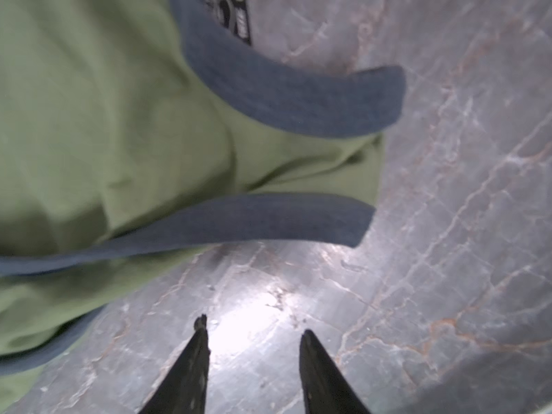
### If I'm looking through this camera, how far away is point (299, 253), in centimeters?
12.7 centimeters

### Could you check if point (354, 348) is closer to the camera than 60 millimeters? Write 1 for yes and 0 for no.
0

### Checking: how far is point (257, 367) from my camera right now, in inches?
5.5 inches

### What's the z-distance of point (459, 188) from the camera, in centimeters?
12.4 centimeters

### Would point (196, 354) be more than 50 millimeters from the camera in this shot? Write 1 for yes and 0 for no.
1

